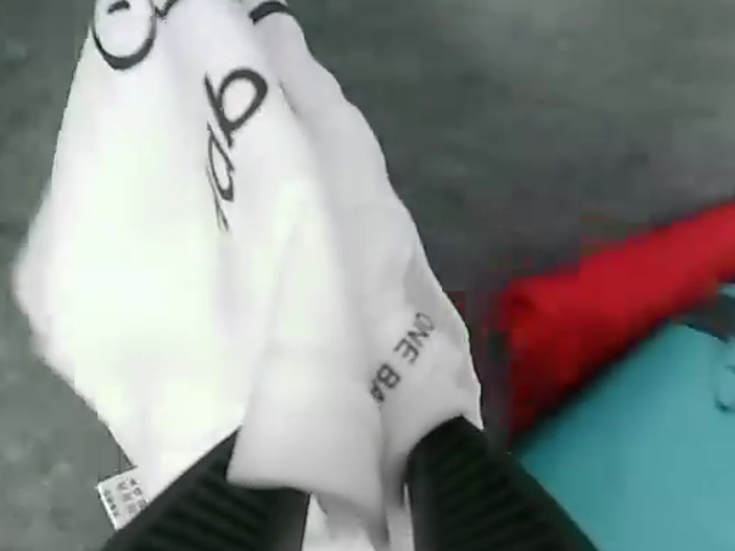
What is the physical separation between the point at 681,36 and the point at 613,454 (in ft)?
0.580

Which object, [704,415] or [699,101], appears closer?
[704,415]

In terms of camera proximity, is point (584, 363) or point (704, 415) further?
point (584, 363)

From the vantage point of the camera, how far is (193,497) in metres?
0.092

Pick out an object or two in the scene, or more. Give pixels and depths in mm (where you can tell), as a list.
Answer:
- red shirt (625, 293): 239 mm
- teal shirt (696, 478): 206 mm
- white shirt (224, 234)

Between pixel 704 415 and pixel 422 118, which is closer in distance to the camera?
pixel 704 415

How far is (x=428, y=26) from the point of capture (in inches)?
10.08

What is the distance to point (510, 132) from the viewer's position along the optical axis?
0.261m

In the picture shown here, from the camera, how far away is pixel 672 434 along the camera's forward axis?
0.207m

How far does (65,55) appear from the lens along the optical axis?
0.803 feet

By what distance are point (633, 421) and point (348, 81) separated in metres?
0.163

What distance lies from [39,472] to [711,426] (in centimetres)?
24.2

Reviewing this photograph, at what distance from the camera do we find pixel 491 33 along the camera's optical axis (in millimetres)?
258

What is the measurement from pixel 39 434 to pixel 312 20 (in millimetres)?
187

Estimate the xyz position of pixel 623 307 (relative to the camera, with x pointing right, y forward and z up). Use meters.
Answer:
(0.096, 0.237, -0.012)

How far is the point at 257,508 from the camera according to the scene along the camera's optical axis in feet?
0.308

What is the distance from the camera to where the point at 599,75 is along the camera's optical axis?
26.4 centimetres

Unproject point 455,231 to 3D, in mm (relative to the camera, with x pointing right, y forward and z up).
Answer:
(36, 261, 18)
